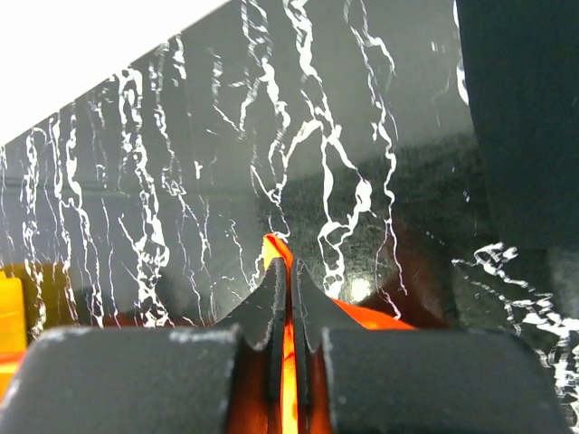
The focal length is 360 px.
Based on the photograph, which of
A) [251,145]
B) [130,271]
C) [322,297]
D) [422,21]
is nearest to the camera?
[322,297]

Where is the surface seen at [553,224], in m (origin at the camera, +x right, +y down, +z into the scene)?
(0.124, 0.002, 0.167)

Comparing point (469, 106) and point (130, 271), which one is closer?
point (469, 106)

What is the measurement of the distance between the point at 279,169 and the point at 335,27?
0.11 meters

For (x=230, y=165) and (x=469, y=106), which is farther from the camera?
(x=230, y=165)

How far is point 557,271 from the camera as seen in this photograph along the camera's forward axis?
0.607 feet

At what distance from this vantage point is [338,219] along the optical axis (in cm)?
25.0

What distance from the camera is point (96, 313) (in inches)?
16.75

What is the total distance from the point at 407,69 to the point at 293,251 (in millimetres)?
148

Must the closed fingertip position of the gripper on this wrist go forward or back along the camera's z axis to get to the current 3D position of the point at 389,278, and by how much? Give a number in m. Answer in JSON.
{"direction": "forward", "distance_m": 0.084}

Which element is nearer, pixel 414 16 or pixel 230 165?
pixel 414 16

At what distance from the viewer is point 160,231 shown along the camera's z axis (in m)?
0.35

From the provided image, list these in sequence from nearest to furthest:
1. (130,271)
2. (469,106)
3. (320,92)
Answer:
(469,106) → (320,92) → (130,271)

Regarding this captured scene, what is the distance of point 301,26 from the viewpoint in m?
0.26

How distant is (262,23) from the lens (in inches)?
10.90

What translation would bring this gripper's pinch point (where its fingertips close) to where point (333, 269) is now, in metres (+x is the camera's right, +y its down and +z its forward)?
(0.031, 0.016, 0.106)

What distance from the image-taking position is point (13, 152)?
0.53m

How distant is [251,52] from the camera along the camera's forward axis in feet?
0.93

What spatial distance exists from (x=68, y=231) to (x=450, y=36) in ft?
1.54

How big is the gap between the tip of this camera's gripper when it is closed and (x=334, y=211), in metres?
0.11

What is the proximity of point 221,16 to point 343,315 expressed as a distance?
29.8cm

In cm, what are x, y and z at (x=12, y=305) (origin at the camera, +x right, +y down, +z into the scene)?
(-41.2, 12.4, 51.4)

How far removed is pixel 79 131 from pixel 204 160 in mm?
220

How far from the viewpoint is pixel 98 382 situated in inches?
1.23

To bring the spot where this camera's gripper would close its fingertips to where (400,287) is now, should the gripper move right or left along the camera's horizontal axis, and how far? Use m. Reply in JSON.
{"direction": "right", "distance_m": 0.071}

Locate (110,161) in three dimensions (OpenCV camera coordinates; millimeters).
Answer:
(-204, -67, 395)

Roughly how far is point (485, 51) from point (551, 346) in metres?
0.19
